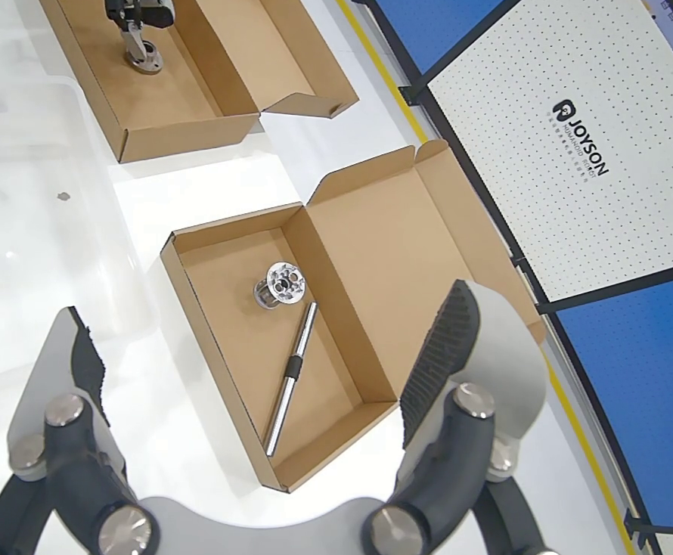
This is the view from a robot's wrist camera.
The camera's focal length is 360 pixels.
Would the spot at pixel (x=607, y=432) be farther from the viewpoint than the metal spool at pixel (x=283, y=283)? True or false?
true
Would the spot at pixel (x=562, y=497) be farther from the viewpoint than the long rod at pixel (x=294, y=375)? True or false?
true
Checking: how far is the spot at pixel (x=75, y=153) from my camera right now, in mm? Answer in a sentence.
From the viewpoint of this photo, the spot at pixel (x=75, y=153) is 396 millimetres away.
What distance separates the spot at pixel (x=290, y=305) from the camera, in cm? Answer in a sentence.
Looking through the camera, the spot at pixel (x=290, y=305) is about 51.9 centimetres away.
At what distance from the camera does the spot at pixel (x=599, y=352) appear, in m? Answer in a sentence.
The spot at pixel (x=599, y=352) has a depth from the camera of 1.910 metres.
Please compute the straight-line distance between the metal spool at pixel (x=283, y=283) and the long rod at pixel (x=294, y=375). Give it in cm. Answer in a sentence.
The metal spool at pixel (x=283, y=283) and the long rod at pixel (x=294, y=375) sit about 11.9 centimetres from each other.
